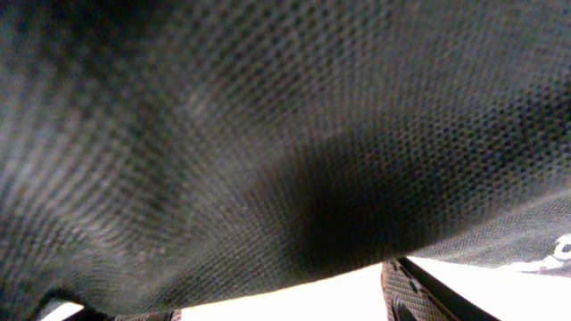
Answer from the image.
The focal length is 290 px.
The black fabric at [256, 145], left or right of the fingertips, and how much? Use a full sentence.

I need to move sideways to line up with the black fabric at [256, 145], and the move is 0.5cm to the left.

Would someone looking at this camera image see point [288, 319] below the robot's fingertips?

Yes.

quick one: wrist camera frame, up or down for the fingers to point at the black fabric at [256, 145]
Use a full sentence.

Aiming the end effector at the black fabric at [256, 145] requires, in the camera image, a move up.

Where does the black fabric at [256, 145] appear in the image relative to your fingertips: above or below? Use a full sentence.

In the image, the black fabric at [256, 145] is above the fingertips.

